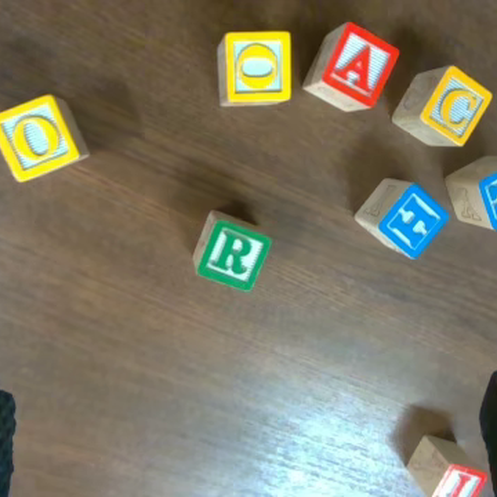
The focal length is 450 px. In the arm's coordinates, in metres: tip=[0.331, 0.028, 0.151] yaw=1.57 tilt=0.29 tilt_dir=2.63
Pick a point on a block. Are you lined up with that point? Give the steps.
Block: at (35, 130)
Going straight down, the gripper lands at: (192, 259)
Error right in the picture ≈ -0.070 m
Error up in the picture ≈ 0.063 m
Picture right, in the arm's axes = (cos(yaw), sin(yaw)) = (cos(1.57), sin(1.57)) = (0.001, 1.000)
Picture up, in the arm's axes = (-sin(yaw), cos(yaw)) = (-1.000, 0.001)
Move = error right × picture right + error up × picture up = -0.070 × (0.001, 1.000) + 0.063 × (-1.000, 0.001) = (-0.063, -0.070) m
Goal = tip + move = (0.331, 0.028) + (-0.063, -0.070) = (0.268, -0.042) m
Distance to move = √((-0.063)² + (-0.070)²) = 0.094 m
Lined up (within 0.02 m)? 0.094 ≥ 0.02, so no
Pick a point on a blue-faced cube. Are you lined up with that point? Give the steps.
Blue-faced cube: at (403, 218)
Going straight down, the gripper lands at: (192, 259)
Error right in the picture ≈ 0.109 m
Error up in the picture ≈ 0.021 m
Picture right, in the arm's axes = (cos(yaw), sin(yaw)) = (cos(1.57), sin(1.57)) = (0.001, 1.000)
Picture up, in the arm's axes = (-sin(yaw), cos(yaw)) = (-1.000, 0.001)
Move = error right × picture right + error up × picture up = 0.109 × (0.001, 1.000) + 0.021 × (-1.000, 0.001) = (-0.021, 0.109) m
Goal = tip + move = (0.331, 0.028) + (-0.021, 0.109) = (0.310, 0.137) m
Distance to move = √((-0.021)² + 0.109²) = 0.111 m
Lined up (within 0.02 m)? 0.111 ≥ 0.02, so no
